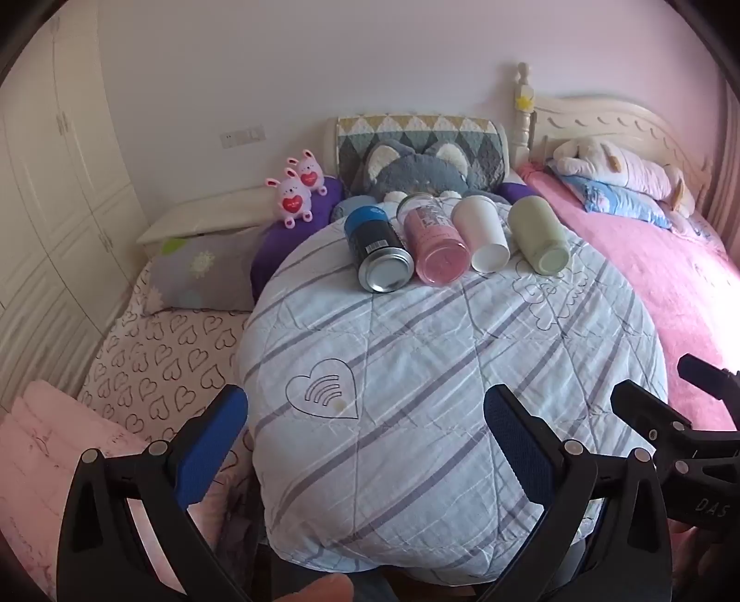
Which of these is closer to the viewer: the white paper cup at pixel (484, 236) or the grey plush cat? Format: JSON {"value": "white paper cup"}
In terms of distance to the camera, which is greater: the blue-black can or the heart-print sheet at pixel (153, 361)? Format: JSON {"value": "heart-print sheet"}
Do you know how wide the blue-black can is, in m? Roughly is fine. Format: JSON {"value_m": 0.06}
Checking: how far is the striped quilt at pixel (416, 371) from the white paper cup at pixel (484, 236), in m? Roughly is fine. Format: JSON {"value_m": 0.19}
Which one is closer to the lens, the pale green cup at pixel (541, 234) or the striped quilt, in this image? Format: JSON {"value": "striped quilt"}
